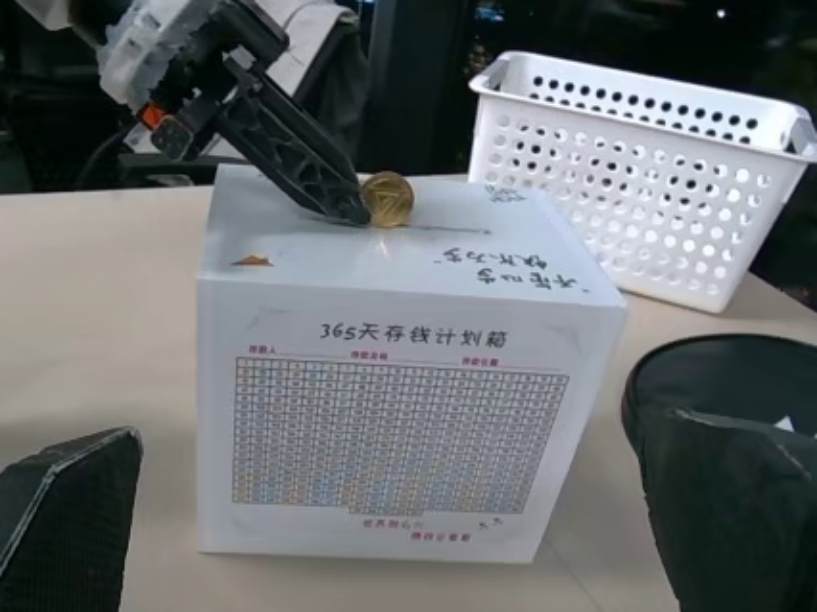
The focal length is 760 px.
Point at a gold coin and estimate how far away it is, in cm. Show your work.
Pixel: (386, 190)
Opposite edges: (379, 173), (398, 225)
Size in pixels = sqrt((398 - 379)^2 + (225 - 173)^2) = 55 px
Actual size ≈ 2.3 cm
Depth = focal length * actual size / size in pixels = 760 * 2.3 / 55 = 31.8 cm
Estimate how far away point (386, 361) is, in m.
0.29
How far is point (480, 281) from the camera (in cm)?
28.8
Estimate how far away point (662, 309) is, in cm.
56.4
